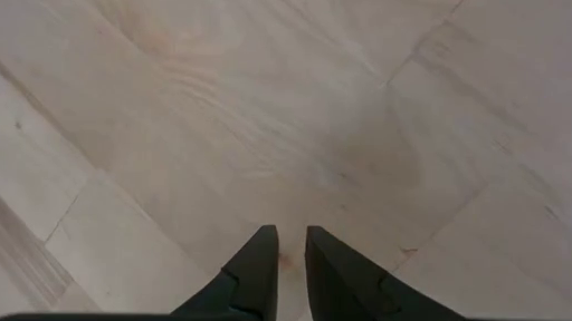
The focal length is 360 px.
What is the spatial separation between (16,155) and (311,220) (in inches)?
5.15

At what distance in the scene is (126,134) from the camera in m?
0.14

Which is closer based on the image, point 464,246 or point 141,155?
point 464,246

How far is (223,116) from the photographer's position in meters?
0.13

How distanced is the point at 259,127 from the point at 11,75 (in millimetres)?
114

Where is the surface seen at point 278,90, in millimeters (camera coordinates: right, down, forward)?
(-3, -24, 126)

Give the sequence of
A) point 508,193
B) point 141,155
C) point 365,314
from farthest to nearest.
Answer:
point 141,155
point 508,193
point 365,314

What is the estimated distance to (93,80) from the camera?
14.0 cm

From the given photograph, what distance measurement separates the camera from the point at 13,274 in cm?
15.1

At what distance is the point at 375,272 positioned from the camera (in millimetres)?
75

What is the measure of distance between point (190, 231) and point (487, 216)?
10.1 cm

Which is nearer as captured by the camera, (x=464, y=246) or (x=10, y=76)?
(x=464, y=246)

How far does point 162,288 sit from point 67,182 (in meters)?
0.06

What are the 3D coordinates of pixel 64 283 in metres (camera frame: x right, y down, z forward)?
(-0.096, 0.053, 0.146)

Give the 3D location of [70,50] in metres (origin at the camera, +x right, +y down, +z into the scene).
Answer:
(-0.087, -0.045, 0.141)

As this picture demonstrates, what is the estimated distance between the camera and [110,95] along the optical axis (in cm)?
13.9

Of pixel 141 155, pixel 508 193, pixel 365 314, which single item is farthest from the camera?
pixel 141 155

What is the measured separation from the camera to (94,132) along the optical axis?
5.53 inches

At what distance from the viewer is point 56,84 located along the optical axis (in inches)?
5.64

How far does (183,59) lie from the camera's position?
0.434 feet

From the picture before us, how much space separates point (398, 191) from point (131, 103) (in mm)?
103

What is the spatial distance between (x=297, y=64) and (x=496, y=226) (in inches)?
3.20

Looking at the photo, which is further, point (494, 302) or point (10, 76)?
point (10, 76)
